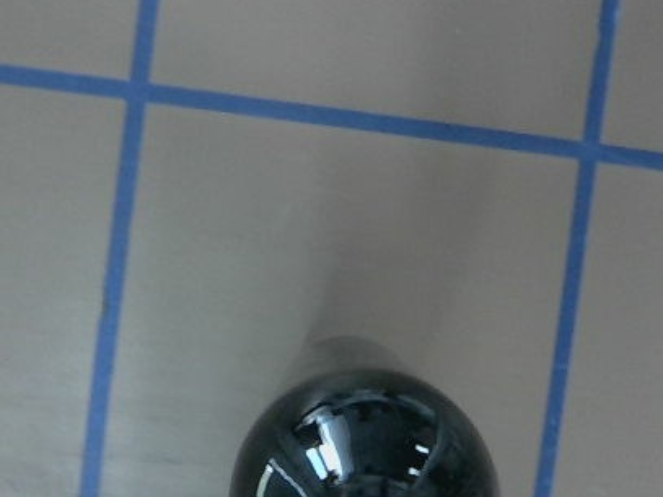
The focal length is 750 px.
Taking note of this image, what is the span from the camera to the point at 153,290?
1.278ft

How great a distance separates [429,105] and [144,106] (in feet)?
0.487

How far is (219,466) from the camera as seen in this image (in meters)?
0.394

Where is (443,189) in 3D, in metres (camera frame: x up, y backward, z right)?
(0.031, -0.404, 0.060)

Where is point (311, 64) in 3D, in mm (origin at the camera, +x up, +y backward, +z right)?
(96, -396, -10)

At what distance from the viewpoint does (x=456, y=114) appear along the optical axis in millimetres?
404

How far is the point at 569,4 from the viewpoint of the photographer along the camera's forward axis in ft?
1.342

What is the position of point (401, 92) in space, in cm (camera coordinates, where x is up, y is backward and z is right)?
(8.2, -40.1, 3.7)

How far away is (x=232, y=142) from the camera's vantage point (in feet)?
1.289

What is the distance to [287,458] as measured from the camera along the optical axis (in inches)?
7.55

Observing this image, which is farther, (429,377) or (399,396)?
(429,377)

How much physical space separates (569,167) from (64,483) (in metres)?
0.315

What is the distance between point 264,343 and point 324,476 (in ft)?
0.707

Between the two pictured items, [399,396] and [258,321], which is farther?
[258,321]

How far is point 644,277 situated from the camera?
1.360 ft

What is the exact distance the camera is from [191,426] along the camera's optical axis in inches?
15.43

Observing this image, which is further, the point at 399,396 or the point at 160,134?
the point at 160,134

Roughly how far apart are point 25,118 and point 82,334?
0.374ft

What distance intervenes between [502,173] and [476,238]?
0.037 meters

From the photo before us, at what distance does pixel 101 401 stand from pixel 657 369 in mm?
301

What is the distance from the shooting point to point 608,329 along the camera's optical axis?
0.413 m
